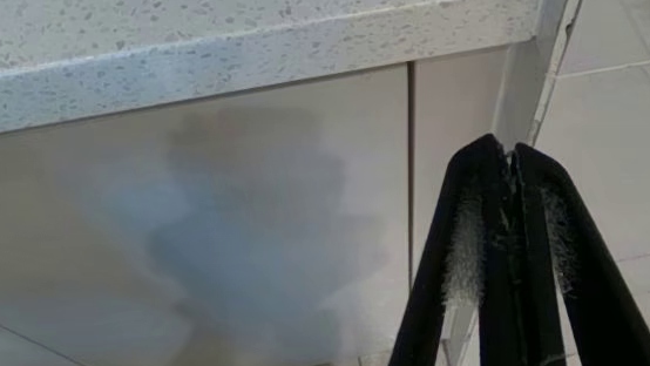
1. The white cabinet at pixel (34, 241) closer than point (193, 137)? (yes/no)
No
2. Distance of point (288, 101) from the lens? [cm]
38
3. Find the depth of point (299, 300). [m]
0.70
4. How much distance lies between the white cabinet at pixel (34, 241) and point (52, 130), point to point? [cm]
14
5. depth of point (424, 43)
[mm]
321
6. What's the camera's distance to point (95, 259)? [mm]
535
